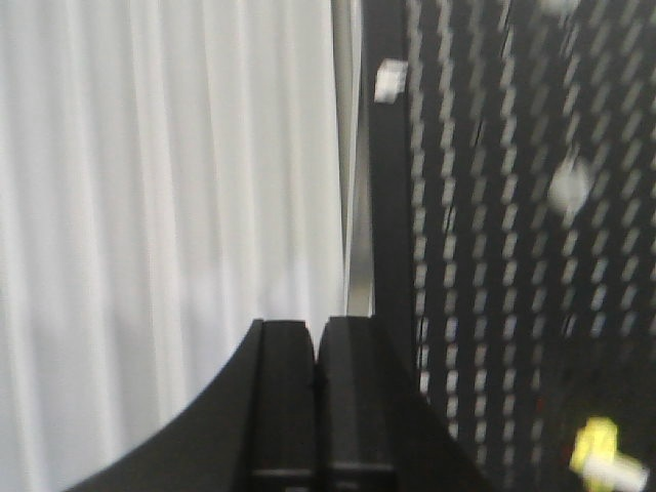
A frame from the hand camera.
1. How far into the scene is point (79, 280), counting from the camera? Reply in plain English.
The z-distance from the camera to point (79, 280) is 103.8 cm.
2. How far is point (88, 195) from me, looking through this camera? Reply in plain English.
The camera is separated from point (88, 195) by 101.1 cm.
3. From where this photo was taken, how far away is point (423, 257)? Reply in plain English.
The distance between the lens and point (423, 257) is 28.5 cm.
